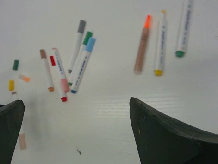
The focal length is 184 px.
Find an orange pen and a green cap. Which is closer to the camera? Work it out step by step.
Orange pen: pixel (142, 43), depth ≈ 30.9 cm
Green cap: pixel (15, 64), depth ≈ 54.5 cm
Depths: 30.9 < 54.5
Answer: orange pen
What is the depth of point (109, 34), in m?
0.36
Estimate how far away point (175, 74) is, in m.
0.27
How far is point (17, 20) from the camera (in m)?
0.61
